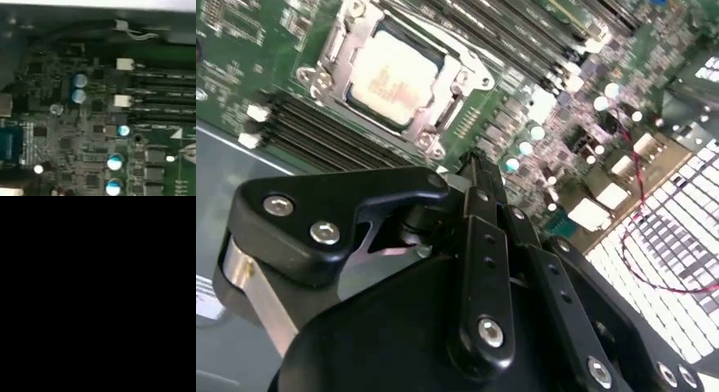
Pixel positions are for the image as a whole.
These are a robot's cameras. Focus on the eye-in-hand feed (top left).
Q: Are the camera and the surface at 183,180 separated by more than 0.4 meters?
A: no
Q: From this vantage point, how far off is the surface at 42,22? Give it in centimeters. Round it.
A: about 17 centimeters
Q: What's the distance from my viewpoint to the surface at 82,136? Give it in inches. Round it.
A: about 9 inches
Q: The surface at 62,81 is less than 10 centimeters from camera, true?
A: no
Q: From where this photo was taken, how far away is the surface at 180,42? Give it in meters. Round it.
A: about 0.21 meters
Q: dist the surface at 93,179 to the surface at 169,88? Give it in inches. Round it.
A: about 3 inches
